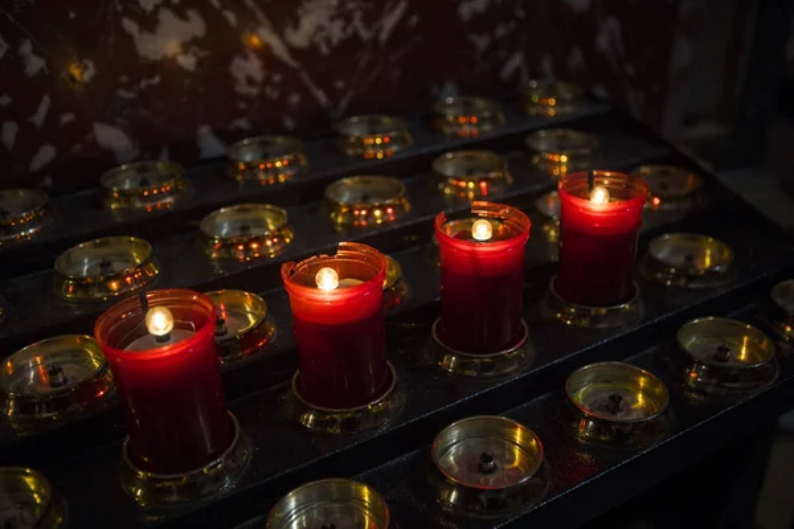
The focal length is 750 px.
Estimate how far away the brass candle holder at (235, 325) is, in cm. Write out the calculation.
Opposite edges: (224, 289), (240, 358)
Real size ≈ 4.8 cm
Size in pixels = √((240 - 224)² + (358 - 289)²) = 71 px
Depth = focal length · real size / size in pixels = 750 · 4.8 / 71 = 50.7 cm
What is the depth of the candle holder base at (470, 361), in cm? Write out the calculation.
Opposite edges: (427, 347), (533, 351)
Real size ≈ 6.9 cm
Size in pixels = √((533 - 427)² + (351 - 347)²) = 106 px
Depth = focal length · real size / size in pixels = 750 · 6.9 / 106 = 48.8 cm
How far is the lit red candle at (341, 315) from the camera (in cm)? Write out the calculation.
Opposite edges: (340, 242), (365, 405)
Real size ≈ 9.4 cm
Size in pixels = √((365 - 340)² + (405 - 242)²) = 165 px
Depth = focal length · real size / size in pixels = 750 · 9.4 / 165 = 42.7 cm
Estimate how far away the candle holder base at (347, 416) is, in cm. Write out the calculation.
Opposite edges: (286, 406), (403, 393)
Real size ≈ 7.1 cm
Size in pixels = √((403 - 286)² + (406 - 393)²) = 118 px
Depth = focal length · real size / size in pixels = 750 · 7.1 / 118 = 45.1 cm
